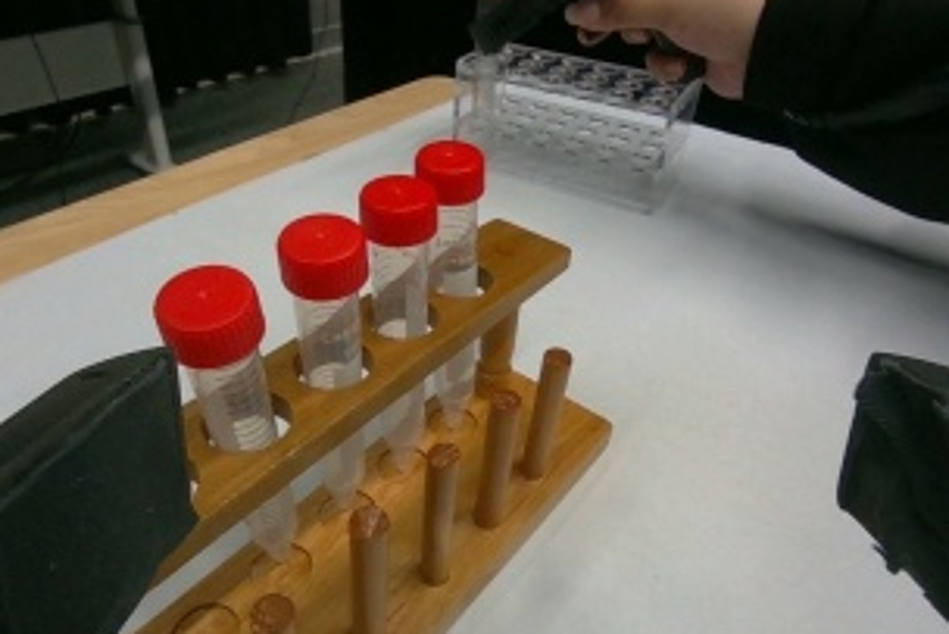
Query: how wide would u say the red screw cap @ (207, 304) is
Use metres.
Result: 0.020 m
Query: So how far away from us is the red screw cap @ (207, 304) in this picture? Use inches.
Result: 5.5 in
